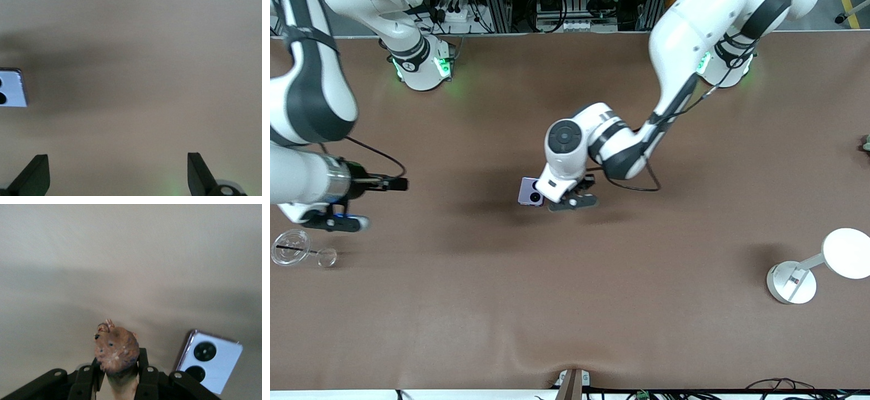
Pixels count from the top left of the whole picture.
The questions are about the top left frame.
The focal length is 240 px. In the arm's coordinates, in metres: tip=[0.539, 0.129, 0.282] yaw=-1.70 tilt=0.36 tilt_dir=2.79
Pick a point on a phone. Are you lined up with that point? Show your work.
Phone: at (5, 88)
Where the gripper would land: (139, 32)
Error right in the image ≈ -0.270 m
Error up in the image ≈ -0.113 m
Image right, in the arm's axes = (cos(yaw), sin(yaw)) = (cos(-1.70), sin(-1.70)) = (-0.129, -0.992)
Image up, in the arm's axes = (-sin(yaw), cos(yaw)) = (0.992, -0.129)
Move = error right · image right + error up · image up = -0.270 · (-0.129, -0.992) + (-0.113) · (0.992, -0.129) = (-0.077, 0.282) m
New position = tip + move = (0.539, 0.129) + (-0.077, 0.282) = (0.462, 0.411) m
Distance to move = √((-0.077)² + 0.282²) = 0.292 m
Lined up (within 0.02 m)? 0.292 ≥ 0.02, so no
